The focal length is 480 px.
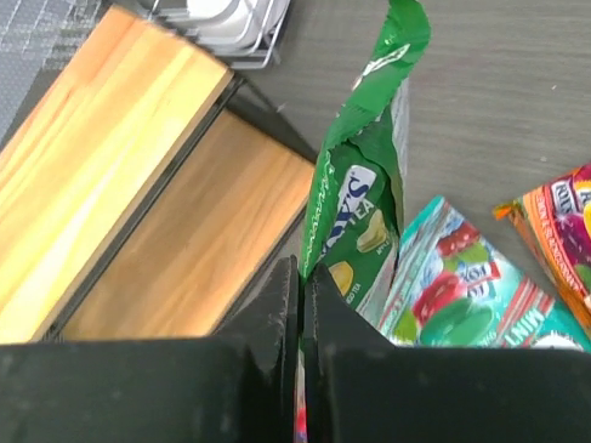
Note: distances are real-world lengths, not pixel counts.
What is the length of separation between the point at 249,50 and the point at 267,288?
1.350 feet

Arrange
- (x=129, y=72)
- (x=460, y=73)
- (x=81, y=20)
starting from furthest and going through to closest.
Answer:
1. (x=81, y=20)
2. (x=460, y=73)
3. (x=129, y=72)

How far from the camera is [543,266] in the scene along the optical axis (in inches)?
12.47

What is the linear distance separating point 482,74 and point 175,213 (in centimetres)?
31.2

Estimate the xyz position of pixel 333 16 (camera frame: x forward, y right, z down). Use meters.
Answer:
(0.488, 0.039, -0.214)

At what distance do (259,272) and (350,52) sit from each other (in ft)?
0.76

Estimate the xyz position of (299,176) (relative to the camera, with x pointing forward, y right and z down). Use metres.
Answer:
(0.427, 0.004, -0.040)

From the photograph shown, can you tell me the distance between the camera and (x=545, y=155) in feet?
1.17

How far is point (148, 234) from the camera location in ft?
1.57

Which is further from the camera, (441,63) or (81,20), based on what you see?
(81,20)

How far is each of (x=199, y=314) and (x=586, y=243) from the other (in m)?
0.31

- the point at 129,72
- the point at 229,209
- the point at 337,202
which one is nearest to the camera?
the point at 337,202

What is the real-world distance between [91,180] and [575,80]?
368mm

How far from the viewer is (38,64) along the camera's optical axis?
71.3cm

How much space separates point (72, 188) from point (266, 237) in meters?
0.16

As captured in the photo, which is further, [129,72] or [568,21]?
[568,21]

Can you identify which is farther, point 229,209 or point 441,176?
point 229,209

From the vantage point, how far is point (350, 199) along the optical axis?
0.14 meters

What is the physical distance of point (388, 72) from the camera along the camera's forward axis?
149 millimetres

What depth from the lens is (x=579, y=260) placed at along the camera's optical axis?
295 mm

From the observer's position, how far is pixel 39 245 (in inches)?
12.40

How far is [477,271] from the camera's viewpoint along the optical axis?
328 mm

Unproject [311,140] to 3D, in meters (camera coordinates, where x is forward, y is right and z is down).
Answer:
(0.452, 0.015, -0.078)
